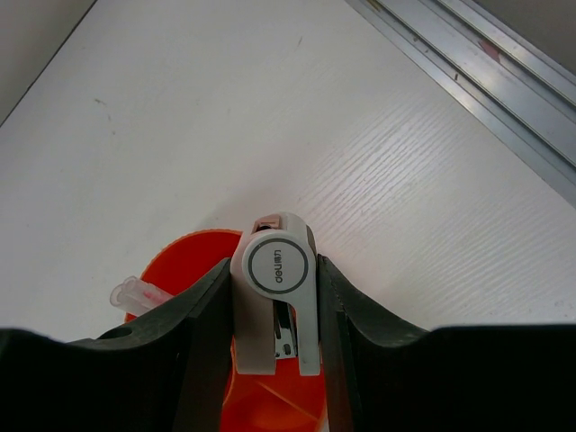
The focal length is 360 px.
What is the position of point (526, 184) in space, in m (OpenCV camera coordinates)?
(0.162, -0.023, 0.241)

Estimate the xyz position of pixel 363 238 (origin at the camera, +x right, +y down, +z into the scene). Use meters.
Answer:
(0.058, 0.016, 0.279)

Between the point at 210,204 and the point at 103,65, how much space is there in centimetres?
24.2

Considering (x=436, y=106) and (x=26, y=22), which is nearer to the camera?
(x=436, y=106)

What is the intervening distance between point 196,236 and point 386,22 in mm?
236

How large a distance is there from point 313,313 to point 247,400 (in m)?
0.181

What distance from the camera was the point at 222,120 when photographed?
13.61 inches

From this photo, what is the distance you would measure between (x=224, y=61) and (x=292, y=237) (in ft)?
0.947

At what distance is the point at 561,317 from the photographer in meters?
0.225

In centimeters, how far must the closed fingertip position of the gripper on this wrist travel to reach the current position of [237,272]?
2.4

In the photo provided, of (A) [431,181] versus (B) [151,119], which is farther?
(B) [151,119]

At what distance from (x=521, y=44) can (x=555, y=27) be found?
22mm

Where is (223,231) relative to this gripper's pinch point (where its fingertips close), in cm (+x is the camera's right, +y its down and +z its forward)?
(-3.5, -1.1, 6.8)

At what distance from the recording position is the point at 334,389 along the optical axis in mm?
86

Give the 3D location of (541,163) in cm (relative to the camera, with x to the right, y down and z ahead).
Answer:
(17.7, -3.9, 24.7)

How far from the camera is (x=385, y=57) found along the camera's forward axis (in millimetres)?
290

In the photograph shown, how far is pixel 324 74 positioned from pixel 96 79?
292 mm

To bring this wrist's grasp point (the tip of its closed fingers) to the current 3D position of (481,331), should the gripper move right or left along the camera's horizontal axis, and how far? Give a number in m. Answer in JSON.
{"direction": "right", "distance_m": 0.023}

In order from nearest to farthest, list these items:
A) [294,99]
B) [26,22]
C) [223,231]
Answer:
[223,231] < [294,99] < [26,22]

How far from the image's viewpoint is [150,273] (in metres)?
0.241

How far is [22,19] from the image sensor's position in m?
0.436

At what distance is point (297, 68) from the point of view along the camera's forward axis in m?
0.320

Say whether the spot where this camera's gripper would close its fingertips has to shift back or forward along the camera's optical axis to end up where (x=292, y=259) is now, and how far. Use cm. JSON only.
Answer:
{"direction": "back", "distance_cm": 2.4}

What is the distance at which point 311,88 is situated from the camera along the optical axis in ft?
1.025

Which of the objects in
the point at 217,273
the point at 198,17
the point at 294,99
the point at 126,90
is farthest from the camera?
the point at 126,90

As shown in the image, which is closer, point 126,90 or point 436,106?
point 436,106

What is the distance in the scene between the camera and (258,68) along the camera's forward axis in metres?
0.336
